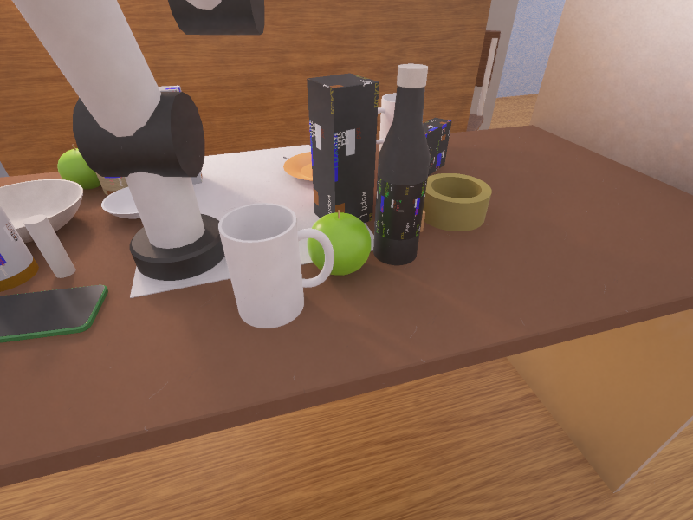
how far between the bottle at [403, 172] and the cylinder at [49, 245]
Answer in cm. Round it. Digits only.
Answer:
43
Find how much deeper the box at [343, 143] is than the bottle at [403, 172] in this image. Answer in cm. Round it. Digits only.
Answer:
7
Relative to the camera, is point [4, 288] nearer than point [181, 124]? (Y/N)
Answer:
N
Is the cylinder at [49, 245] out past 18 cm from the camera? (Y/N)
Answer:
Y
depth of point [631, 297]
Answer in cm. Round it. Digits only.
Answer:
44
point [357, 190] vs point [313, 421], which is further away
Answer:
point [313, 421]
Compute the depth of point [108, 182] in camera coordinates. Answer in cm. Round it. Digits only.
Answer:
62
